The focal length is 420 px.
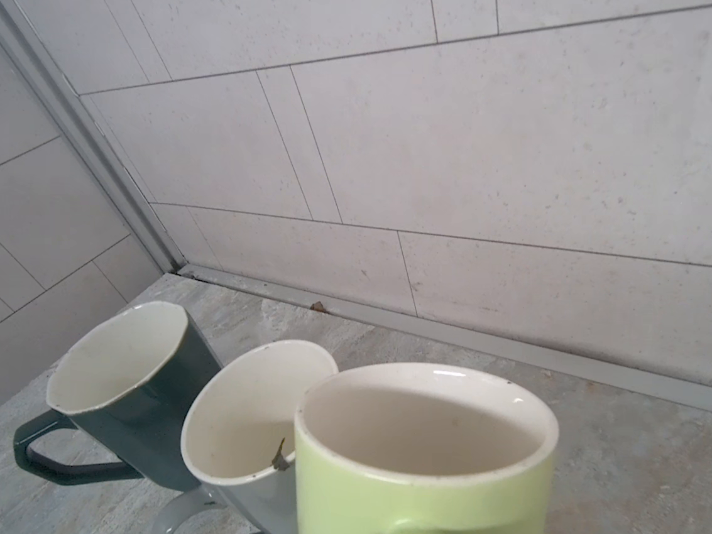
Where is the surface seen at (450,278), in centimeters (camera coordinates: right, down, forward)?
(8.2, 1.2, 35.9)

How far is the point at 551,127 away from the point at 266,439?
0.237 metres

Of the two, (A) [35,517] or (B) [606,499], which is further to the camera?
(A) [35,517]

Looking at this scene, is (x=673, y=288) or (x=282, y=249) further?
(x=282, y=249)

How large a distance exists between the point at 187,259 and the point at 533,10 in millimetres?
544

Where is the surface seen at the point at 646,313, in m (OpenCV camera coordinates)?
(0.199, 0.029, 0.264)

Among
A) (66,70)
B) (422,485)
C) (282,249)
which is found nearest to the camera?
(422,485)

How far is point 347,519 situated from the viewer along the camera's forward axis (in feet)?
0.324

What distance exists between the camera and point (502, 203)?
29.1 centimetres

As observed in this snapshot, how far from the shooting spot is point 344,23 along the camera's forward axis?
29.6 cm

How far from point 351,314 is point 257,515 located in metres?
0.250

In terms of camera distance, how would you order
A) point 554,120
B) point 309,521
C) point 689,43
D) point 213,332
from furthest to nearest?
point 213,332, point 554,120, point 689,43, point 309,521

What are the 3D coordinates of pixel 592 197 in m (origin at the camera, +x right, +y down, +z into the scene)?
(0.145, -0.039, 0.251)

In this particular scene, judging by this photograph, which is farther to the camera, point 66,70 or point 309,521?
point 66,70

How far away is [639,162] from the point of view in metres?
0.226

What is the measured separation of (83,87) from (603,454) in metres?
0.602

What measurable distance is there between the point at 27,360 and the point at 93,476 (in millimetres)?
348

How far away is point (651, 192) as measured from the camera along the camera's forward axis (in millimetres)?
229

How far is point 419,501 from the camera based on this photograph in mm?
90

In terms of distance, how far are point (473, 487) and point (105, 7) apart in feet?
1.589

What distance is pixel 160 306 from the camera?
293mm

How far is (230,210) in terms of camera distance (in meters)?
0.507

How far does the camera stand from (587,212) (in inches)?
10.14
